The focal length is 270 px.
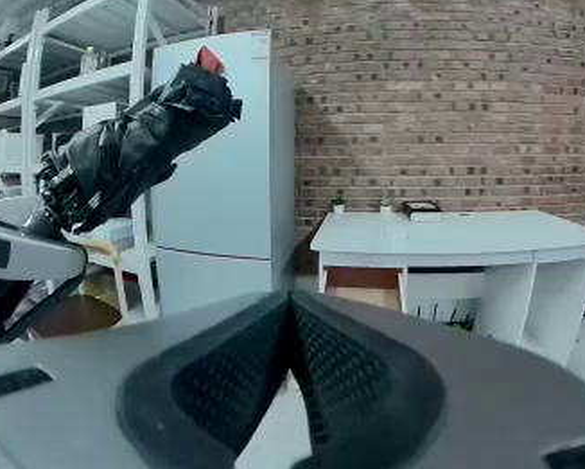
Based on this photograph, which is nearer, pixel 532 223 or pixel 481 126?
pixel 532 223

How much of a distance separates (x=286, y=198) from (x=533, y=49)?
1666 mm

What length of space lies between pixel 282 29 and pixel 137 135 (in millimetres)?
1543

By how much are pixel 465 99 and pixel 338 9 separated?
89.2 centimetres

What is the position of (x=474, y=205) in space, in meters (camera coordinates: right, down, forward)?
(1.009, -0.116, 1.346)

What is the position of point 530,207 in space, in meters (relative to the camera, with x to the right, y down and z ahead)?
(1.361, -0.079, 1.273)

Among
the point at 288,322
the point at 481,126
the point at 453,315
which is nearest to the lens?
the point at 288,322

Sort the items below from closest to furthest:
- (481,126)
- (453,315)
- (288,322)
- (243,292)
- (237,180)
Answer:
(288,322) → (237,180) → (243,292) → (481,126) → (453,315)

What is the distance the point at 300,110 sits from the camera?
1.410 m

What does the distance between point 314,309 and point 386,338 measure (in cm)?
3.0

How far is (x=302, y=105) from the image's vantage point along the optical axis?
1.399m

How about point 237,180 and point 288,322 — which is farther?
point 237,180

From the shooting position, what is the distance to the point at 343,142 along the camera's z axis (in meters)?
1.411

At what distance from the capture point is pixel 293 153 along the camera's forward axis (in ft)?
4.630

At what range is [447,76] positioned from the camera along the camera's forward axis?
3.856 feet

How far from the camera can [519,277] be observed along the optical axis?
95.1 centimetres

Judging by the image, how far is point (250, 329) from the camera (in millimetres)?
94

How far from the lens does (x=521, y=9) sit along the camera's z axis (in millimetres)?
931

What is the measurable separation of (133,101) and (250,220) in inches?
26.62

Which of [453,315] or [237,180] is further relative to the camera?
[453,315]

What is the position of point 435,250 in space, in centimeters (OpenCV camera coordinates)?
(48.2, 7.1, 88.2)

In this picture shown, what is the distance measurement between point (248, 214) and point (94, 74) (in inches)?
38.27

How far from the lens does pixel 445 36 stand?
43.50 inches
